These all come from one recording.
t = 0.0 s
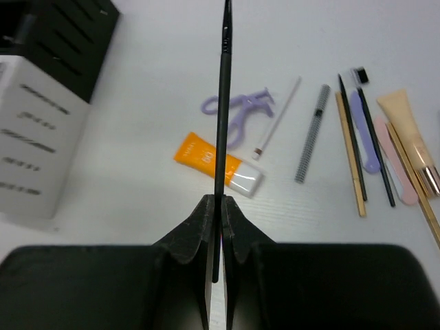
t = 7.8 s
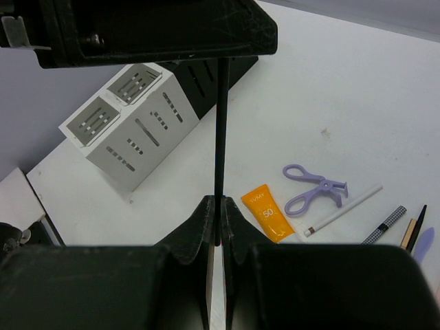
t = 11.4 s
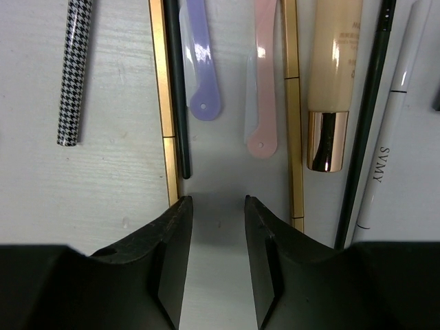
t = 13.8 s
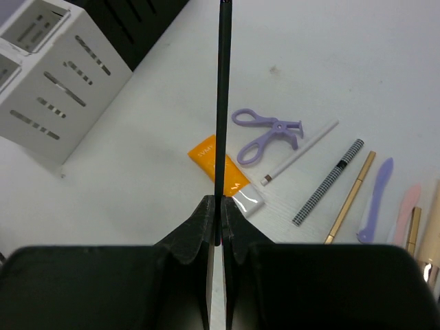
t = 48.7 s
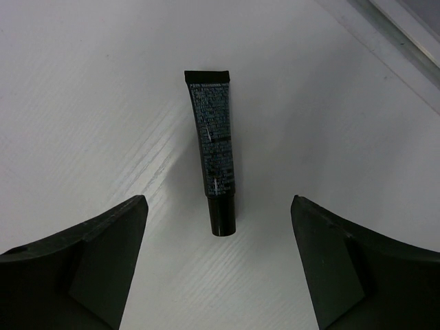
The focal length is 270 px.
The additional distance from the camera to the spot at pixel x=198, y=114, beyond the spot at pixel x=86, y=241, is 6.6 cm.
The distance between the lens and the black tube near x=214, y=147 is 15.4 cm.
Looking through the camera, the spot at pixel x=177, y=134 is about 17.0 cm away.
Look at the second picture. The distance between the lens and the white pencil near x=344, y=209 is 36.7 cm.
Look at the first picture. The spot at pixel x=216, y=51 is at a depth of 40.6 cm.
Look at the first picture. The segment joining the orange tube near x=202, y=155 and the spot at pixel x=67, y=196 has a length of 22.3 cm.
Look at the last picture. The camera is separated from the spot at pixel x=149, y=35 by 16.1 cm.
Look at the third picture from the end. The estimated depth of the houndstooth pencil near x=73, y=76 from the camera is 12.7 cm.
